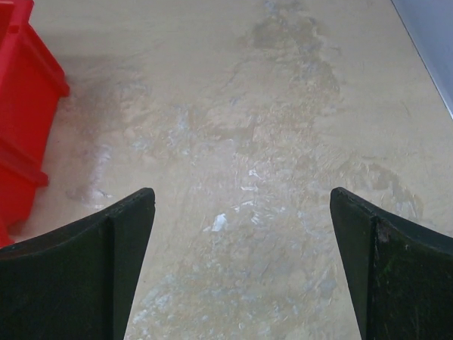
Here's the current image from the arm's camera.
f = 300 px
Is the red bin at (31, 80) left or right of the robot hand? left
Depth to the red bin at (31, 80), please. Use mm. 227
